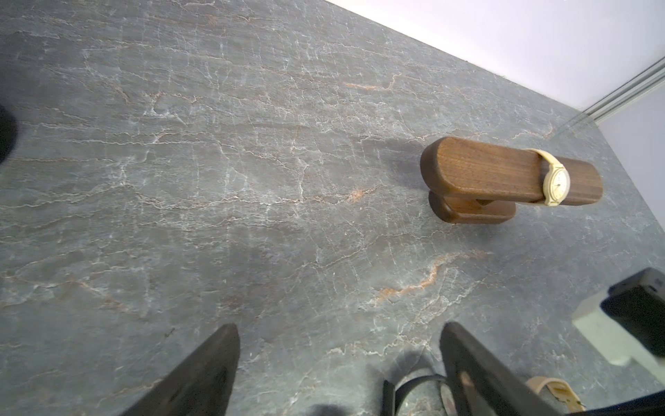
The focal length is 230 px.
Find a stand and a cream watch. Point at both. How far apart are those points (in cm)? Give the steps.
Stand: pixel (482, 169), depth ≈ 21.3 cm
Cream watch: pixel (556, 180), depth ≈ 23.3 cm
Difference in the image plane ≈ 8.7 cm
Depth difference = 23.3 - 21.3 = 2.0 cm
Total distance = sqrt(difference in the image plane^2 + depth difference^2) = sqrt(8.7^2 + 2.0^2) = 8.9 cm
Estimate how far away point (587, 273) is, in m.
0.336
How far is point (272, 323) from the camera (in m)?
0.182
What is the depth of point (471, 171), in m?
0.207
